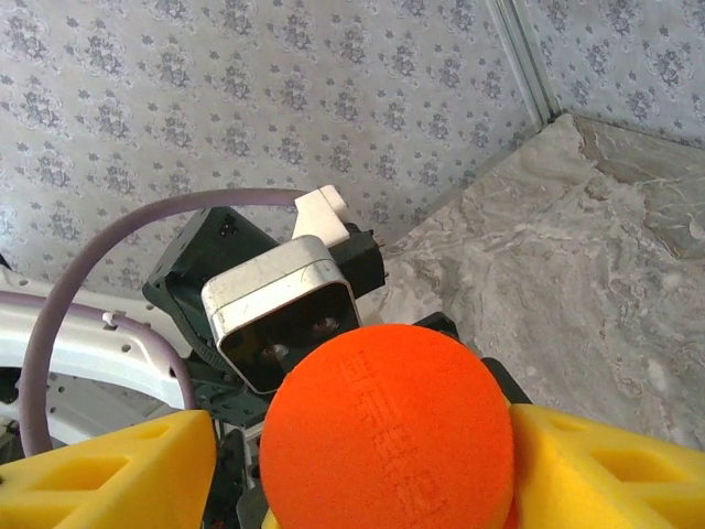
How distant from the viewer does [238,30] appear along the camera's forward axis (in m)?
0.604

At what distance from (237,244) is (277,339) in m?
0.098

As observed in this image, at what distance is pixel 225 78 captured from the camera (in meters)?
0.629

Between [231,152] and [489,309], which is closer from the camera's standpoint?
[489,309]

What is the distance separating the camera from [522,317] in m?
0.518

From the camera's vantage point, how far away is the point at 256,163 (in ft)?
2.296

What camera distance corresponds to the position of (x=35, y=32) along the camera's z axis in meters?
0.543

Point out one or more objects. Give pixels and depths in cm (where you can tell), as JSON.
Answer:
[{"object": "purple cable", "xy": [99, 248]}, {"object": "metal post", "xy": [523, 55], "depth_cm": 72.3}]

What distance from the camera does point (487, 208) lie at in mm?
688

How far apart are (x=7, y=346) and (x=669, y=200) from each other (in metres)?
0.666

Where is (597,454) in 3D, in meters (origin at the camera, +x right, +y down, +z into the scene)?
(0.040, 0.031, 0.070)

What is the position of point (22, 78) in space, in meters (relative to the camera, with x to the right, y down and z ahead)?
(-0.435, -0.245, 0.560)

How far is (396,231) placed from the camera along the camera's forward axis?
2.746 feet

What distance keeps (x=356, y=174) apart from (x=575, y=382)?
482mm

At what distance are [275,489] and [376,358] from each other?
0.030 metres

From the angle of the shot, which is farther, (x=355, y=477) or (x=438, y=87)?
(x=438, y=87)

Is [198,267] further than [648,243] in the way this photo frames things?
No

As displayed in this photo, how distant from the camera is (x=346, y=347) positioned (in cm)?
9.1
